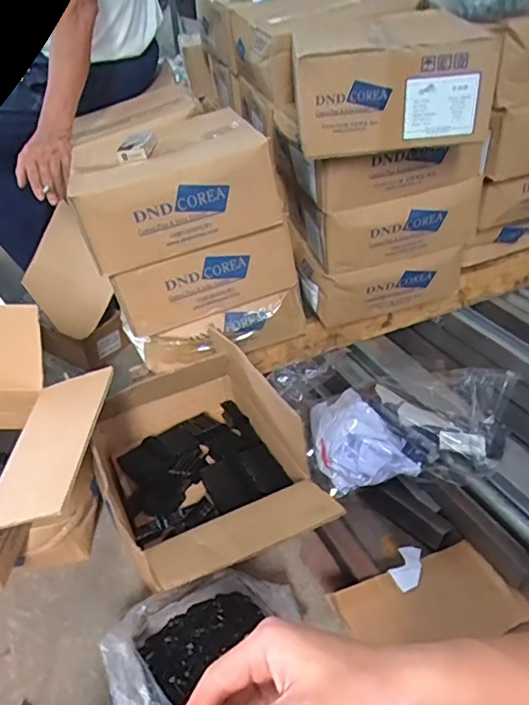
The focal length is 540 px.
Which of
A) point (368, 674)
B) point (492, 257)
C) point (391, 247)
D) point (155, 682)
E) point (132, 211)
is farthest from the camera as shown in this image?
point (492, 257)

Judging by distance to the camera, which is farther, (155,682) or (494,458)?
(494,458)

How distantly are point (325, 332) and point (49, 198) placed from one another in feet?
1.962

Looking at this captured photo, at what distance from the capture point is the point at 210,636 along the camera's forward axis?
29.87 inches

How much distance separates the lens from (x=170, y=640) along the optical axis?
2.460ft

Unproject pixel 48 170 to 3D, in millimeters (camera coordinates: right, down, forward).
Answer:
(-397, -334, 993)

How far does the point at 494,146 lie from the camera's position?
950 mm

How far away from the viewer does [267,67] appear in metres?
1.024

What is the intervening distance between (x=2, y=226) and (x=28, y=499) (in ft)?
2.899

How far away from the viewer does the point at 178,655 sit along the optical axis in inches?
28.98

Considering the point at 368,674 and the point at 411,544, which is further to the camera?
the point at 411,544

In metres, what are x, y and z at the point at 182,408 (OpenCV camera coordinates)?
(-0.163, 0.112, 1.072)

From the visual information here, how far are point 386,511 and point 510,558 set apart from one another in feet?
0.650

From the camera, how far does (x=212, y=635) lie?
75.9 centimetres

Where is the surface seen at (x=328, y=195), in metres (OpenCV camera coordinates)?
(0.108, -0.264, 0.908)

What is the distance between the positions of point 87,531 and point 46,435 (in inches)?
8.73

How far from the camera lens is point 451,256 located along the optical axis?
1092 millimetres

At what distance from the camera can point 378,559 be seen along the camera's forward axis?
87.8 cm

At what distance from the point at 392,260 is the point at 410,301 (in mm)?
137

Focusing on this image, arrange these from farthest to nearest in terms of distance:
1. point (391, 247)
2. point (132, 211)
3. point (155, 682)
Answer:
1. point (391, 247)
2. point (132, 211)
3. point (155, 682)

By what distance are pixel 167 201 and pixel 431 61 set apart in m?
0.412

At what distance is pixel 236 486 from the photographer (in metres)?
0.923

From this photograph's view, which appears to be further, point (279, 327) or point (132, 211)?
point (279, 327)
